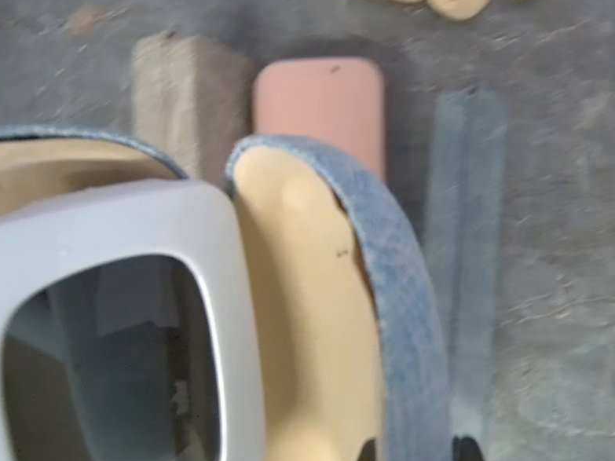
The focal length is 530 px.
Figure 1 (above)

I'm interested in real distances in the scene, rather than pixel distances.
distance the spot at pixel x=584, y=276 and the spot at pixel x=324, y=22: Looks like 8.1 in.
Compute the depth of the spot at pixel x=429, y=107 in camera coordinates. Approximately 11.7 in.
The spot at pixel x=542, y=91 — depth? Depth: 11.1 in.
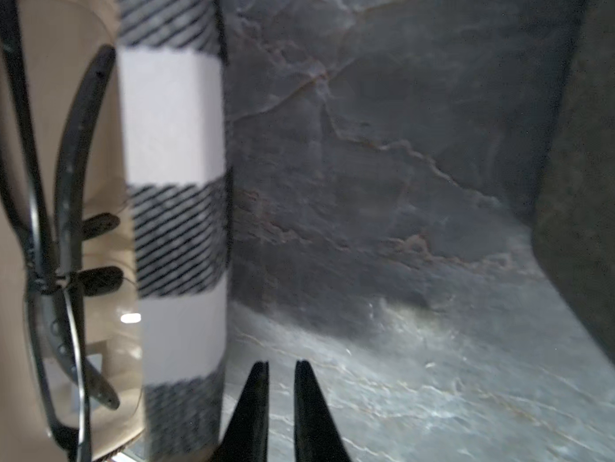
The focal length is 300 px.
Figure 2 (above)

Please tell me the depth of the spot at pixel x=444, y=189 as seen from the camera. Roughly 3.4 in.
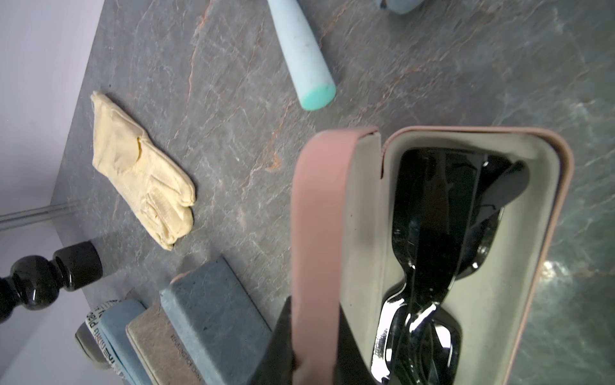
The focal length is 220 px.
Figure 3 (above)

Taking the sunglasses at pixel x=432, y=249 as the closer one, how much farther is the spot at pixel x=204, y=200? 5.5 in.
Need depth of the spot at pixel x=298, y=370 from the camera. Its depth is about 2.5 in.
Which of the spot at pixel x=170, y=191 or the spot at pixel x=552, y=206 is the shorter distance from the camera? the spot at pixel x=552, y=206
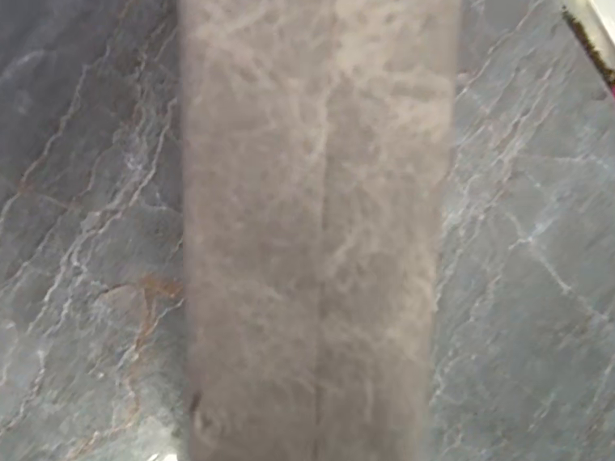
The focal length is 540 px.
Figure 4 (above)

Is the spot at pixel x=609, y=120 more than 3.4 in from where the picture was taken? yep
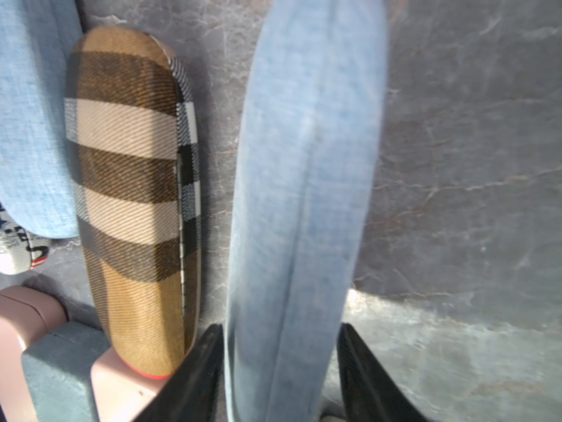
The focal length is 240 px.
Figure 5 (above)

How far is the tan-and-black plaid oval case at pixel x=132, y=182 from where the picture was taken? Maybe 3.4 in.
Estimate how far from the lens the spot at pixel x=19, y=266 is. It's roughly 5.7 in from the lens.
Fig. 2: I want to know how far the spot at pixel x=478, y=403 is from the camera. The depth is 4.3 in.
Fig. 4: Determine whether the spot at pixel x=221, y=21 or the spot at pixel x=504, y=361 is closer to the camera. Pretty sure it's the spot at pixel x=221, y=21.
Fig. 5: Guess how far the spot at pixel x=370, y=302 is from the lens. 4.4 in from the camera.
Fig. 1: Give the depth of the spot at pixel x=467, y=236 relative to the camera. 9.2 in from the camera.
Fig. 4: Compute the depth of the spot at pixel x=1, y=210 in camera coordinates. That's 4.6 in.
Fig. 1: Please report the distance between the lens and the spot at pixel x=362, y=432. About 4.8 in from the camera.
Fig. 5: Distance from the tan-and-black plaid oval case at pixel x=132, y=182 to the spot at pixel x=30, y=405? roughly 8.6 in
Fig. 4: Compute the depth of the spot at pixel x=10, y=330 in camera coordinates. 4.9 in or so.
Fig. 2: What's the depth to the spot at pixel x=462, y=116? The depth is 3.1 in.
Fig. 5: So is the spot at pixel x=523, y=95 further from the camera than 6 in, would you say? nope
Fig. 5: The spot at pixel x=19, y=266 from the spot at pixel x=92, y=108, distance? The distance is about 5.1 in.
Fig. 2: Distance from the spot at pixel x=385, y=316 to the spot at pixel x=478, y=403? The distance is about 1.7 in.
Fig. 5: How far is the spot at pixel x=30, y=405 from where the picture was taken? It's roughly 7.0 in from the lens.
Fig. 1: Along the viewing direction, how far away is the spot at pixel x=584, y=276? It's 11.1 in away.
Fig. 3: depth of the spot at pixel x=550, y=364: Estimated at 5.2 in.
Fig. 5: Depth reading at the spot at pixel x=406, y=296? I'd estimate 4.2 in.
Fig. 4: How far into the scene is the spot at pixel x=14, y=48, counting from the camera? I'd say 4.4 in.
